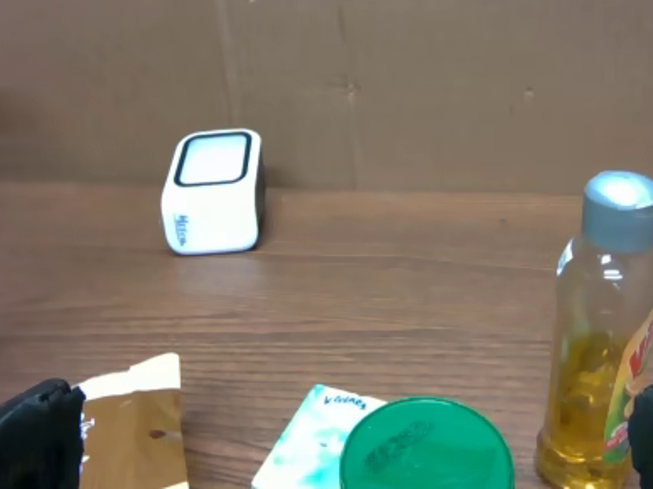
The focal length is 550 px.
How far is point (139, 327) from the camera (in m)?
0.433
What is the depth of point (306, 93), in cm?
62.2
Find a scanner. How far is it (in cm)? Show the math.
Location: (213, 191)
Edge pixels: (162, 192), (264, 192)
Apparent size = 264 - 162 = 102 px
Real size ≈ 9.5 cm
Depth = focal length × real size / apparent size = 550 × 9.5 / 102 = 51.2 cm
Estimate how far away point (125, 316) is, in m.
0.449
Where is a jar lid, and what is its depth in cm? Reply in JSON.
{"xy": [426, 457], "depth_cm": 20.8}
